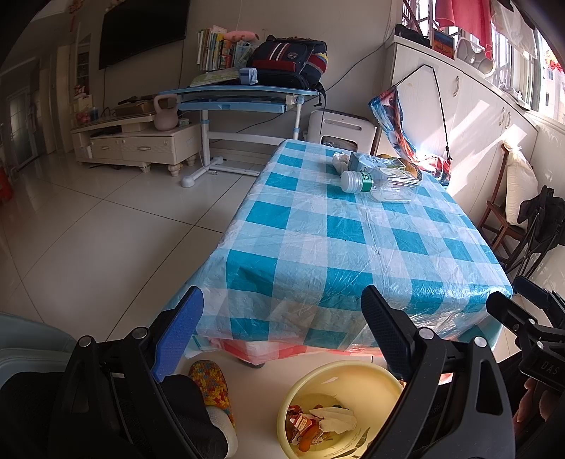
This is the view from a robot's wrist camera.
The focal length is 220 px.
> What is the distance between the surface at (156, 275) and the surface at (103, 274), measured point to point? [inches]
Somewhere around 10.5 inches.
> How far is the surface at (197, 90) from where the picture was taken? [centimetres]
I'd say 81.5 centimetres.
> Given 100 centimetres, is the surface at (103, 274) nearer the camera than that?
yes
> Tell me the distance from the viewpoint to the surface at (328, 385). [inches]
About 14.8 inches from the camera.
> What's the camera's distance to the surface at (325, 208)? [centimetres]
It's about 34.1 centimetres away.
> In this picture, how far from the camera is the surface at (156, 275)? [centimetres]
Close to 70.6 centimetres.
